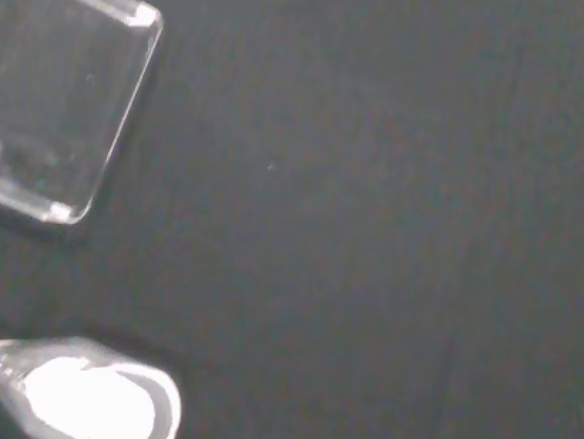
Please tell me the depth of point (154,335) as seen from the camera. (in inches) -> 13.3 in.
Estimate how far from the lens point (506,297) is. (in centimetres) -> 41.7 cm.
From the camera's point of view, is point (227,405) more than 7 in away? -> Yep.
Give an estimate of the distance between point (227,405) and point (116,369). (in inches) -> 2.1 in.
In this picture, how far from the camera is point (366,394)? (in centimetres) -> 37.4 cm.
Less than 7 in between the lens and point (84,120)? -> Nope.
